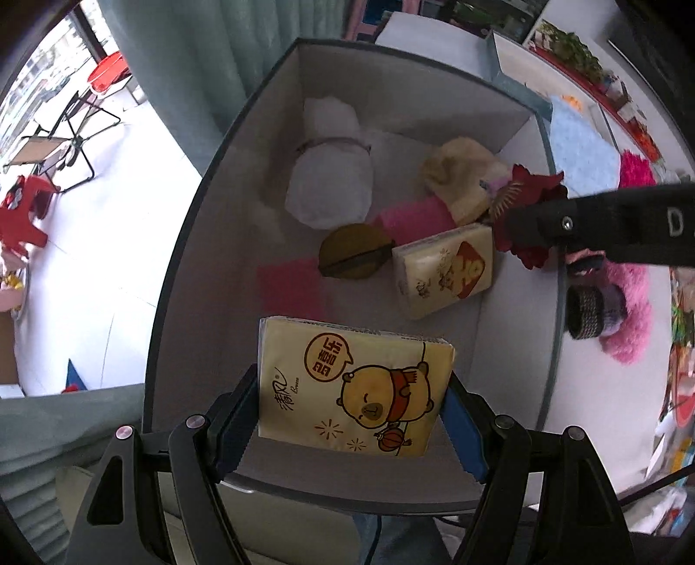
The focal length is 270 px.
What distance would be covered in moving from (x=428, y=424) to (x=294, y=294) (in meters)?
0.122

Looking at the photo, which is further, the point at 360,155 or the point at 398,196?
the point at 398,196

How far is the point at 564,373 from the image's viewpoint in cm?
20.3

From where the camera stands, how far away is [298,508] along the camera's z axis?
0.509 meters

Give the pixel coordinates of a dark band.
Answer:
[354, 257]

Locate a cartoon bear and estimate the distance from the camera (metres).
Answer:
(352, 391), 0.092 metres

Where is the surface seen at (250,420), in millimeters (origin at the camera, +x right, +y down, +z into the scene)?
(-37, 46, 87)

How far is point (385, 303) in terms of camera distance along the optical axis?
19.7 cm

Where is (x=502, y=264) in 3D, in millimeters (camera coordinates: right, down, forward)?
(120, -25, 185)

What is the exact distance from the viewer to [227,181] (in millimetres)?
126

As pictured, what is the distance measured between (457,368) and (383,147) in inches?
7.98

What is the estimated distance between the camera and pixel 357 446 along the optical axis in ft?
0.305

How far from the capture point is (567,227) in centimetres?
7.2

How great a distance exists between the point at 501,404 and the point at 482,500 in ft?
0.403

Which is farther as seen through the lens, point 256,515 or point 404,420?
point 256,515

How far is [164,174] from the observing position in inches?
30.54

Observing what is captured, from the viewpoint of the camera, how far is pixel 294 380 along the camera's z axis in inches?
3.64

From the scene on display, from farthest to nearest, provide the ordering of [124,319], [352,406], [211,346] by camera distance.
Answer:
[124,319] > [211,346] > [352,406]

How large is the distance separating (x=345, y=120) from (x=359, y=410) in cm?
19.0
